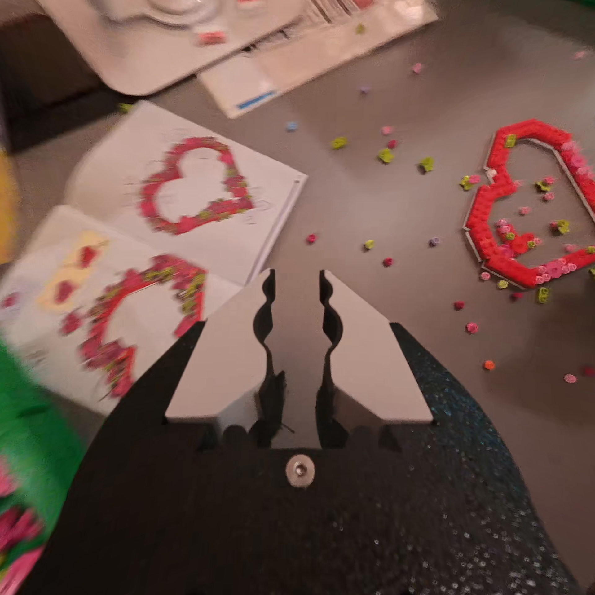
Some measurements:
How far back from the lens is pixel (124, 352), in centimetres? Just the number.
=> 19.0
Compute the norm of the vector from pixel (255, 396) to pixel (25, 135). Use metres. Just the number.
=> 0.315
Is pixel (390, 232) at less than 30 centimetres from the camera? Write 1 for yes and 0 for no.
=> 1
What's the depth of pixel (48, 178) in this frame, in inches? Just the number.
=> 8.3
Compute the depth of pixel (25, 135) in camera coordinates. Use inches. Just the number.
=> 8.5
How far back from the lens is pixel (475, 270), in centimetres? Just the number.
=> 24.3
